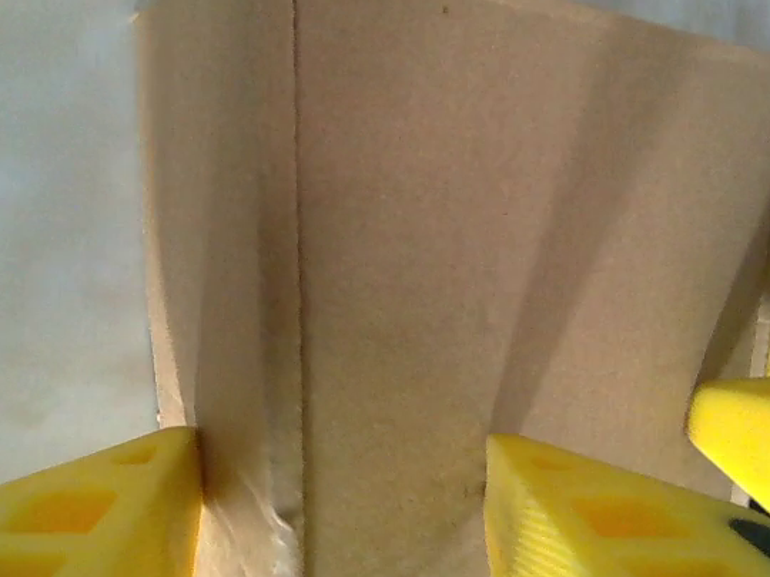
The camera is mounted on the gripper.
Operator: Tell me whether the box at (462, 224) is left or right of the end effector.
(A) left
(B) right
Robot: B
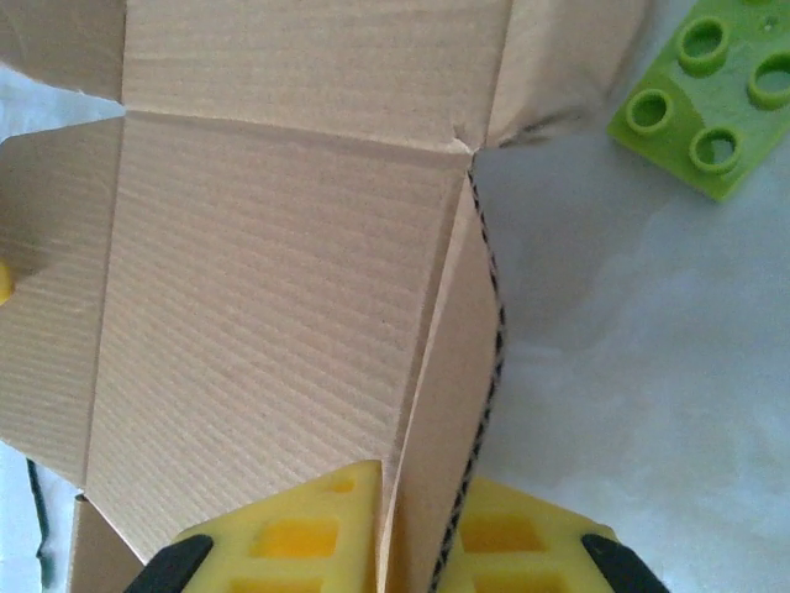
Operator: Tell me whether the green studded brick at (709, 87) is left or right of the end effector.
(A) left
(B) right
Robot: B
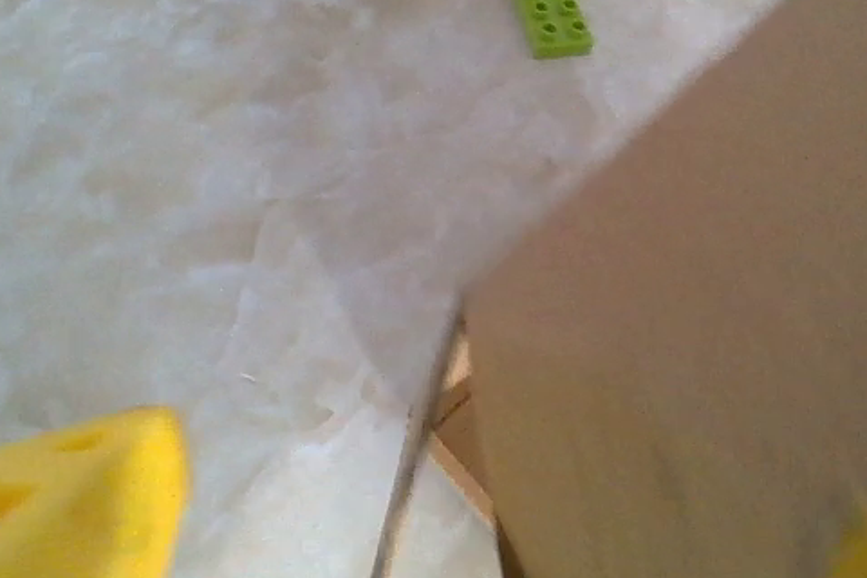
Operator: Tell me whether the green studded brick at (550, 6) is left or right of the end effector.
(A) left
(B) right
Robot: B
